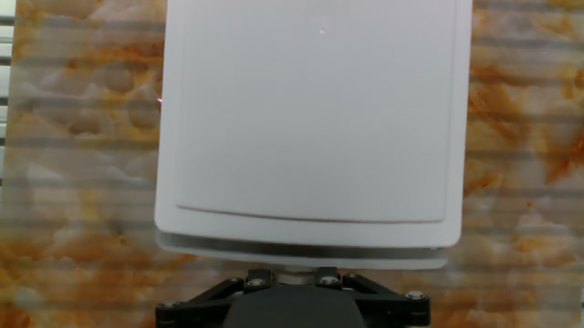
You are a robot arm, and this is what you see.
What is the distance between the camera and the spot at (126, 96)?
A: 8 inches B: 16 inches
B: 16 inches
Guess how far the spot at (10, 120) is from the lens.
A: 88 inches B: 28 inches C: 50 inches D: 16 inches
D: 16 inches
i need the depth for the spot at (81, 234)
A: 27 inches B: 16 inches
B: 16 inches
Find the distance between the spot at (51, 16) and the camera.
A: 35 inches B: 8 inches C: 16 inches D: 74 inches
C: 16 inches
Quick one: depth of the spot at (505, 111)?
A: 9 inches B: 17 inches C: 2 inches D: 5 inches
B: 17 inches
